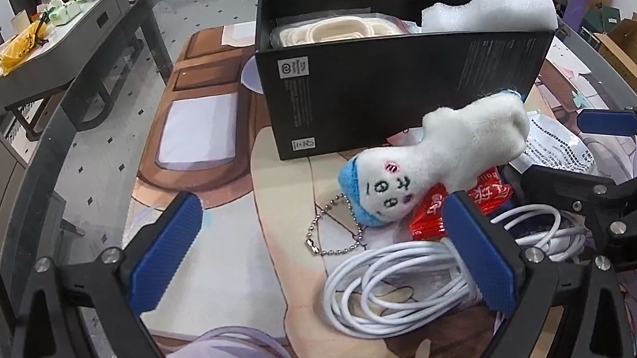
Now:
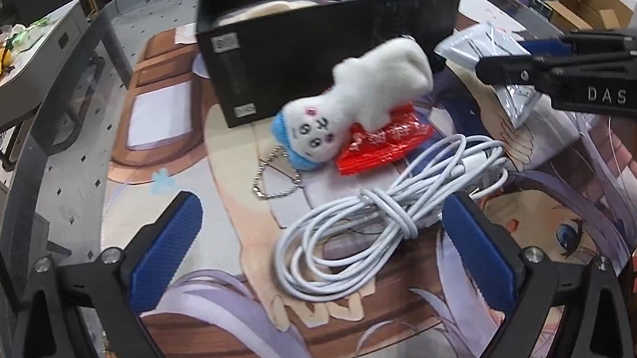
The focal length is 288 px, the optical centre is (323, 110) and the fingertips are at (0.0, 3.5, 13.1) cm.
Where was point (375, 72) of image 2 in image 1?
[474, 132]
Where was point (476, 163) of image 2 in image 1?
[560, 246]
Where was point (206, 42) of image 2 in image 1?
[270, 64]
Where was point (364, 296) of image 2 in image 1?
out of view
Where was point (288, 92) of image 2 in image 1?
[354, 128]
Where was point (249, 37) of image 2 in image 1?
[320, 61]
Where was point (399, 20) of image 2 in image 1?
[490, 62]
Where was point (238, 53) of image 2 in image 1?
[306, 80]
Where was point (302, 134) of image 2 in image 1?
[377, 191]
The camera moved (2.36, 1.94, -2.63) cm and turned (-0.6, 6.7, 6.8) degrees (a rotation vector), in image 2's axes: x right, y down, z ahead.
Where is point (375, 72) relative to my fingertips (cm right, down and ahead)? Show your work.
In image 1: (474, 132)
Lens distortion: too large to triangulate
Depth by eye ≈ 13.4 cm
Right of the camera = (x - centre x) × depth / focal length = (375 - 323) × 13.4 / 288 = 2.4 cm
Down from the camera = (y - centre y) × depth / focal length = (72 - 110) × 13.4 / 288 = -1.8 cm
From the fingertips = (right, down, depth) - fingertips = (2.4, -1.8, 13.4) - (0.0, 3.5, 13.1) = (2.4, -5.3, 0.3) cm
Would the fingertips close on that exact spot? no
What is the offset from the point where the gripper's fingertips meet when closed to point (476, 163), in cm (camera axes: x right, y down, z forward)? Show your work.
In image 1: (560, 246)
Lens distortion: too large to triangulate
Depth by eye ≈ 12.4 cm
Right of the camera ≈ 7.5 cm
Down from the camera ≈ 2.6 cm
From the fingertips = (right, down, depth) - fingertips = (7.5, 2.6, 12.4) - (0.0, 3.5, 13.1) = (7.5, -0.9, -0.7) cm
Would the fingertips close on that exact spot? no
